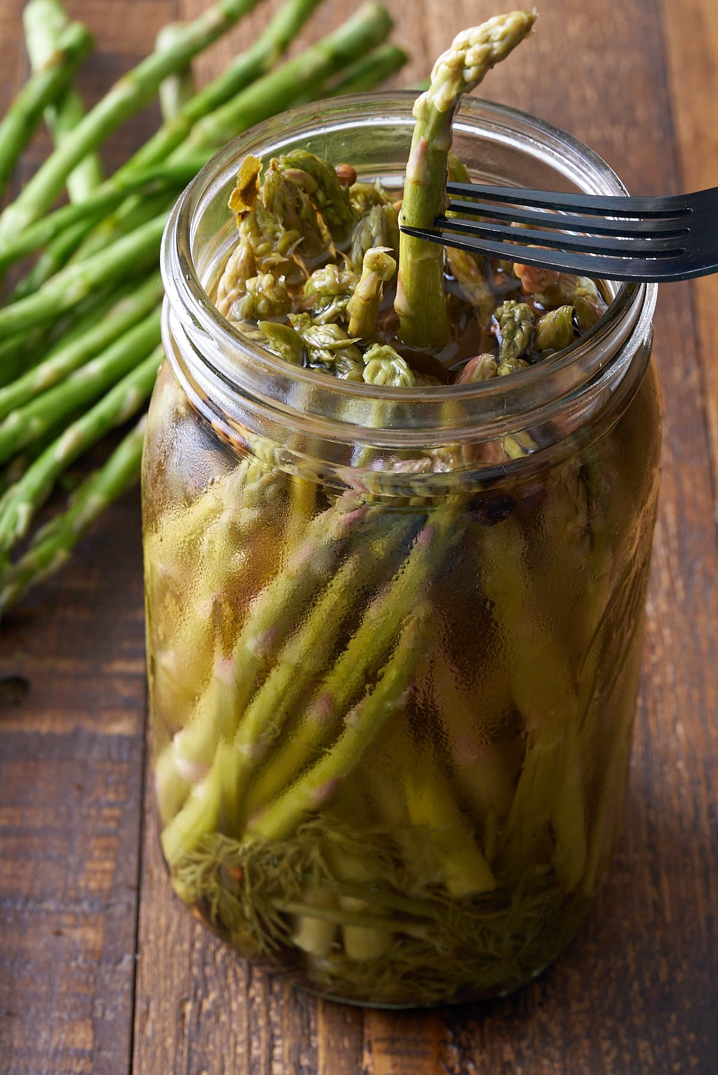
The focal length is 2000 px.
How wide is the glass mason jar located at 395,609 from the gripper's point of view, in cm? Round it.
9 cm
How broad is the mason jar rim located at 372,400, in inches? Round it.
3 in
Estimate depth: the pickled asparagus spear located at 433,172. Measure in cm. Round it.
33 cm
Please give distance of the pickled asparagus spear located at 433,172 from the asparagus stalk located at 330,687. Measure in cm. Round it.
9 cm
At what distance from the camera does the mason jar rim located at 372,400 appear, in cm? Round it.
33 cm
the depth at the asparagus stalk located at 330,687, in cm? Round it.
36 cm
